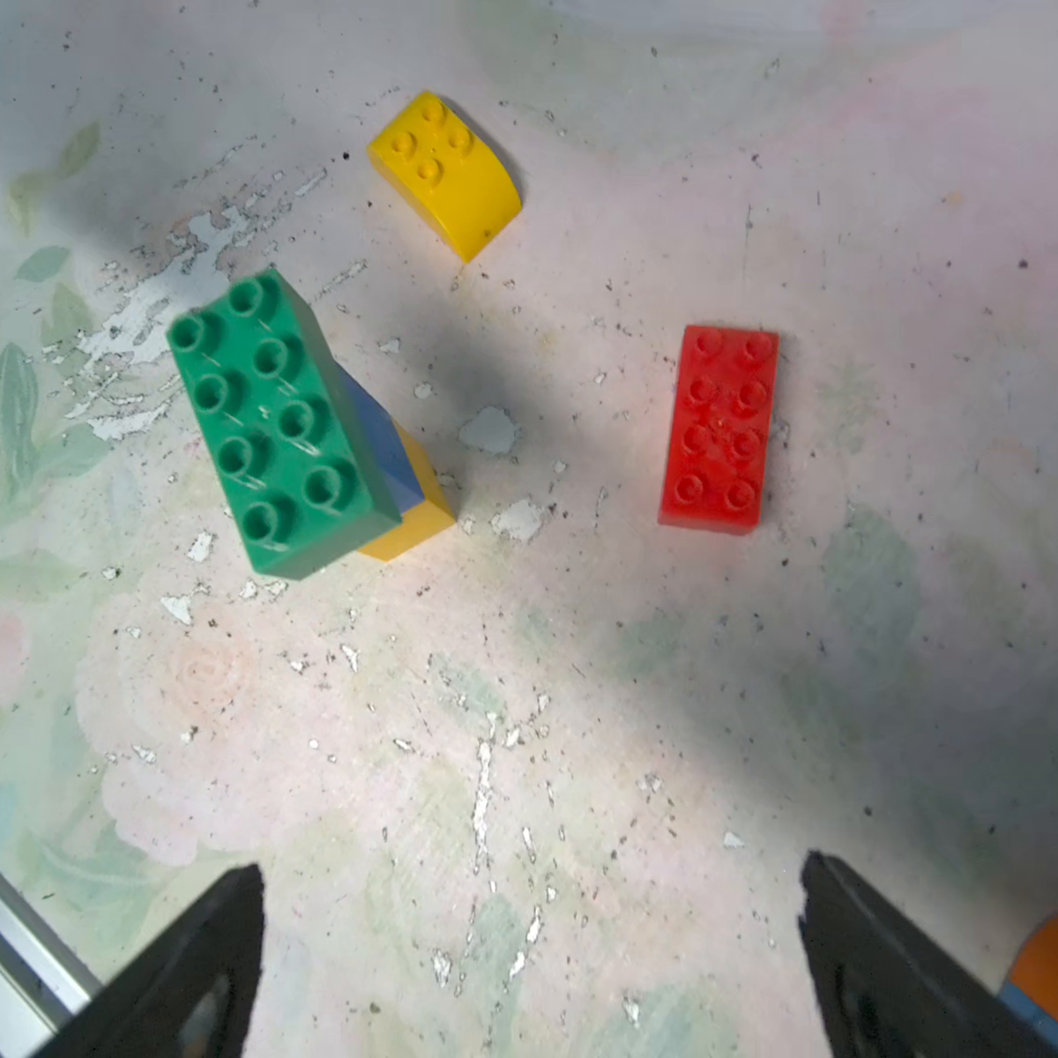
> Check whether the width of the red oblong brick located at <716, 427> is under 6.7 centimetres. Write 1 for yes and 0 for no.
1
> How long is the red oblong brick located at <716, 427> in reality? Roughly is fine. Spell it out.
seven centimetres
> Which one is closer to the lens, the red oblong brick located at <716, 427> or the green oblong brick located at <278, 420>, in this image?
the green oblong brick
